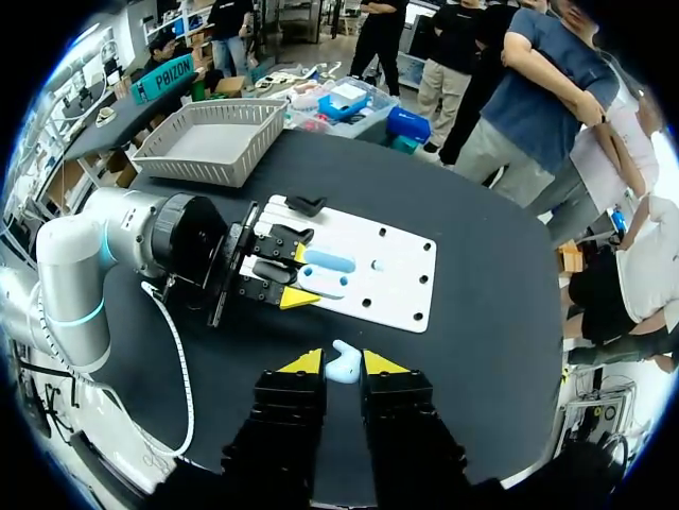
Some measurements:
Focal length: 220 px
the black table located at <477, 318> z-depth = 334mm
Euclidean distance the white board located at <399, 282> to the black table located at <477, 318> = 164mm
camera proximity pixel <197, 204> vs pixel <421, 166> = Pixel <197, 204>
